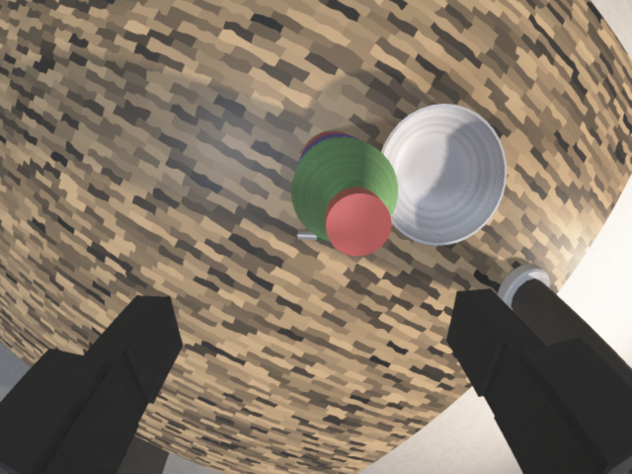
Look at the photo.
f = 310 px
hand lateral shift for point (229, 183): left 9 cm
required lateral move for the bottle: right
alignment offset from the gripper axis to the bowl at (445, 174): right 15 cm, up 2 cm
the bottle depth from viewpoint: 14 cm
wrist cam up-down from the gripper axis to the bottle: up 3 cm
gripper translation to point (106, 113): left 25 cm, up 11 cm, forward 25 cm
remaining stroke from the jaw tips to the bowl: 25 cm
